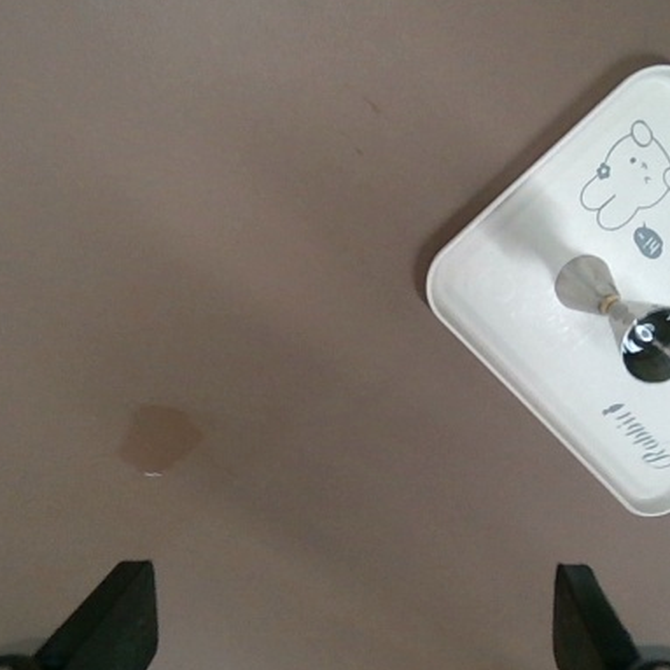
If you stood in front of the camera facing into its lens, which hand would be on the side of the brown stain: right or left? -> Right
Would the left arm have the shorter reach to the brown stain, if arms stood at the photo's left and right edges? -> Yes
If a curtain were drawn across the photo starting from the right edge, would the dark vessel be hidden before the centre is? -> Yes
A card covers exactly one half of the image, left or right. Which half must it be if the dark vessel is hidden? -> Right
